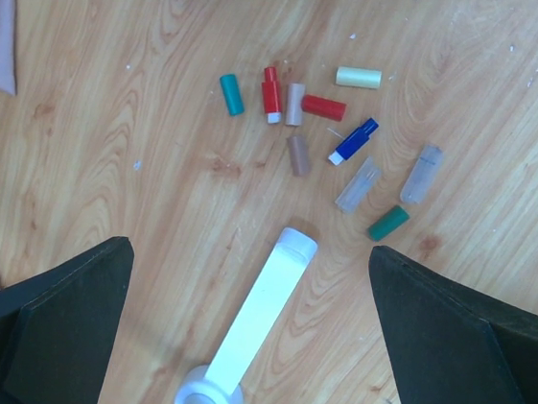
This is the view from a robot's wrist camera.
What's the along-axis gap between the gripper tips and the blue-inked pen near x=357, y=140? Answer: 14.1 cm
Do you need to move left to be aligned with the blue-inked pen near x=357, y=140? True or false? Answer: false
